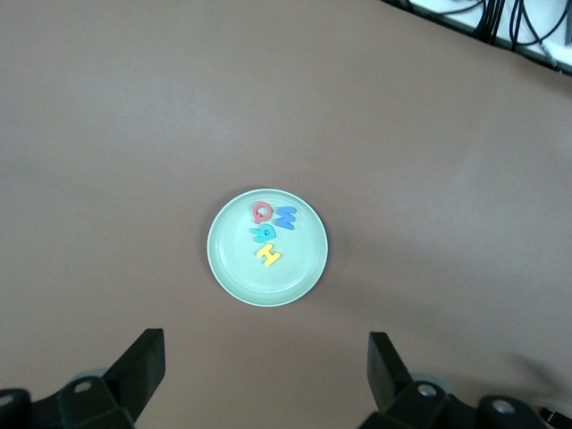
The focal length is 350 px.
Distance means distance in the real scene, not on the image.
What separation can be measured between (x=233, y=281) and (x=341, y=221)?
214 millimetres

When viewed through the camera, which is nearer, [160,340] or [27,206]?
[160,340]

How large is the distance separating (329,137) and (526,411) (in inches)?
20.71

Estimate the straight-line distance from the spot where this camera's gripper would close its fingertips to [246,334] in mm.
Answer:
483

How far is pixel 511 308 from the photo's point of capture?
630 mm

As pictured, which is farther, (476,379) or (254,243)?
(476,379)

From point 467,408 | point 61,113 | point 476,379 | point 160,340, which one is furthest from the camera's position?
point 476,379

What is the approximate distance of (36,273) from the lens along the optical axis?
594 millimetres

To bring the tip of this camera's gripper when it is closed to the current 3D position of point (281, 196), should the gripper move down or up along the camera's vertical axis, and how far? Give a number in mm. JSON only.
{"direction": "up", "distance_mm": 99}

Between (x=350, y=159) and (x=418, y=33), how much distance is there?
236 mm

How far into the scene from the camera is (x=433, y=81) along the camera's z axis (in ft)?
1.903

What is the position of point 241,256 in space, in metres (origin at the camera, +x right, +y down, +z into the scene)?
(-0.081, 0.067, 0.599)

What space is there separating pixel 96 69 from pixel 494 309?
80.7 centimetres

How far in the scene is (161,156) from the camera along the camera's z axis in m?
0.579

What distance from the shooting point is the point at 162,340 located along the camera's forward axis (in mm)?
152

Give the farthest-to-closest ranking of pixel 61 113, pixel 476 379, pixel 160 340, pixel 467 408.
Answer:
pixel 476 379, pixel 61 113, pixel 160 340, pixel 467 408

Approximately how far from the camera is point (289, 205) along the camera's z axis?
588 mm

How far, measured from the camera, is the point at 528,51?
0.580m

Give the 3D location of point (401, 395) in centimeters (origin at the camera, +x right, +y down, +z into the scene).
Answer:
(3.5, 5.5, 10.6)

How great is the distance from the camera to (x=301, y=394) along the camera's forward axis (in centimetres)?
63.6

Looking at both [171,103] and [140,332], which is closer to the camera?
[171,103]

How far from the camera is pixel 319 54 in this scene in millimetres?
569

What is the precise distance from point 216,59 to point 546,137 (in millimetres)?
580

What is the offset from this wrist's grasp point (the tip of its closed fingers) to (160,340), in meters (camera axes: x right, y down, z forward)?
(-0.045, -0.009, -0.016)

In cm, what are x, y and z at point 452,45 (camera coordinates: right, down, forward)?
(27.4, -29.0, 57.5)

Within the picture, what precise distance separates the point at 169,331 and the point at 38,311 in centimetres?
22.9

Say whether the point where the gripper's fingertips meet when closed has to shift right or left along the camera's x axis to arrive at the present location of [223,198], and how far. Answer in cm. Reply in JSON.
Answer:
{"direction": "left", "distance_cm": 10.0}
